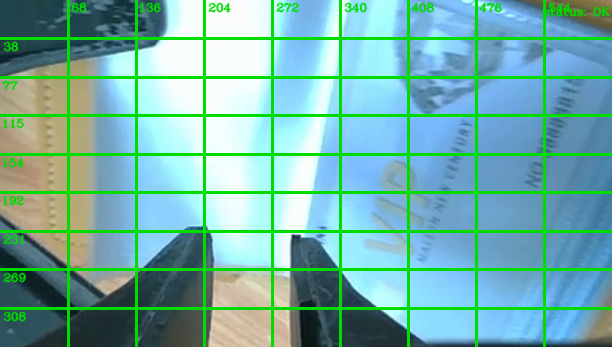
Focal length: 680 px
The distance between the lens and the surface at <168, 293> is 10.6 cm.
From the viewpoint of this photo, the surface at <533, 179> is 14.5 cm away.
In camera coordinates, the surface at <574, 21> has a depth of 13.3 cm.
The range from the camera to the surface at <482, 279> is 15.8 cm.
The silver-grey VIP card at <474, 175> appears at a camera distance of 15.0 cm.
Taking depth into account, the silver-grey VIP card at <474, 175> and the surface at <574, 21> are 3.7 cm apart.
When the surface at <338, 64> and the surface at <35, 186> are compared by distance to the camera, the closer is the surface at <338, 64>.
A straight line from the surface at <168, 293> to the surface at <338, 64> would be 7.1 cm long.
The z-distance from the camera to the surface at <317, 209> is 17.1 cm.
